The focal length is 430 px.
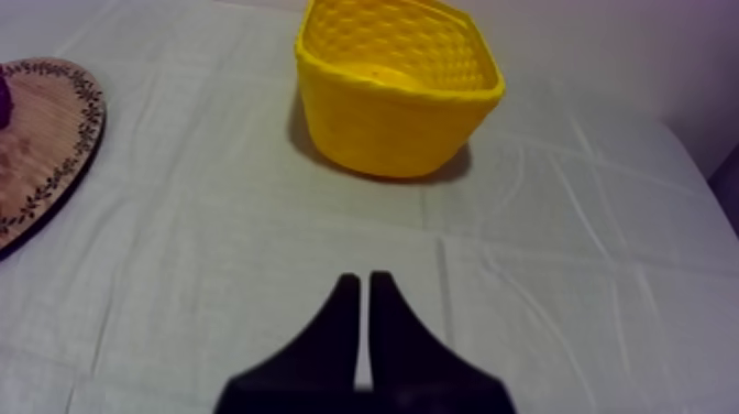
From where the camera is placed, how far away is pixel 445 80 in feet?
1.496

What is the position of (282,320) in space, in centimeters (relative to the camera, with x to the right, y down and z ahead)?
(-6.5, 7.4, 27.0)

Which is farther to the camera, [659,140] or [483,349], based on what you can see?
[659,140]

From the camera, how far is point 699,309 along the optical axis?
1.241ft

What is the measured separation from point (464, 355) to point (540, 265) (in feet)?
0.404

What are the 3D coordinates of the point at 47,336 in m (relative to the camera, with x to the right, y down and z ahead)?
(-0.219, 0.084, 0.209)

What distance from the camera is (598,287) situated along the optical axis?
36.1cm

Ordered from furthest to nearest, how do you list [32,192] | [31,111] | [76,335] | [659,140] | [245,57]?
1. [659,140]
2. [245,57]
3. [31,111]
4. [32,192]
5. [76,335]

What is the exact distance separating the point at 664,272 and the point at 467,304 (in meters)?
0.267

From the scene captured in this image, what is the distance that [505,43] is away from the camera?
2.036 feet

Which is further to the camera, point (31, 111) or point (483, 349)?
point (31, 111)

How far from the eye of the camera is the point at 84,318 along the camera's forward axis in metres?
0.226

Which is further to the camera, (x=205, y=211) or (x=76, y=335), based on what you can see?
(x=205, y=211)

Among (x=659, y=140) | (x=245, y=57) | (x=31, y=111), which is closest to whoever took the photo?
(x=31, y=111)

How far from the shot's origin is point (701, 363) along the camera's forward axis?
32.7 centimetres

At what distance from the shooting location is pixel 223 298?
10.57 inches

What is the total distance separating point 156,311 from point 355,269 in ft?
0.478

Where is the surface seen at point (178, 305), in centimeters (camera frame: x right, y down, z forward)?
(-13.4, 6.4, 25.5)

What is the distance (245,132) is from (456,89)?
0.220 meters

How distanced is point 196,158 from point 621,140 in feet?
1.892

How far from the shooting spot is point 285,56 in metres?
0.477

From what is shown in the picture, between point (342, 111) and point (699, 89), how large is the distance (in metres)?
0.739

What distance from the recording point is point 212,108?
389 mm
